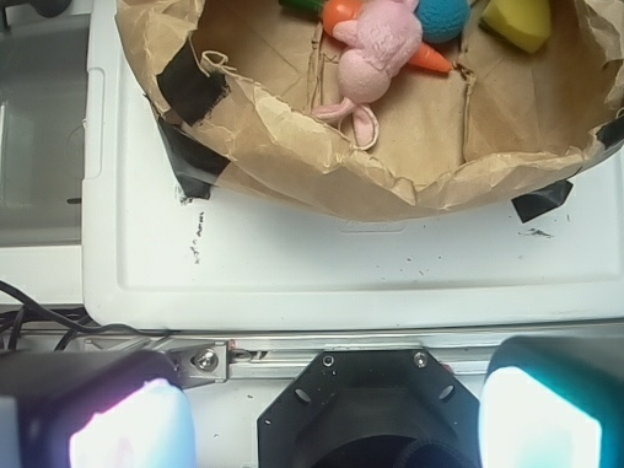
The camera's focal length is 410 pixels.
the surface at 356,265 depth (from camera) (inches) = 10.8
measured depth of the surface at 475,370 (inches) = 10.5
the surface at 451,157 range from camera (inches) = 11.0
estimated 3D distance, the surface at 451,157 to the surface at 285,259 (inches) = 5.3
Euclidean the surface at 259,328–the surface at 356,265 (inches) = 3.1
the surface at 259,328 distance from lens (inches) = 10.9
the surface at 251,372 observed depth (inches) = 10.8
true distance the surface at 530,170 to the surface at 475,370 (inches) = 6.4
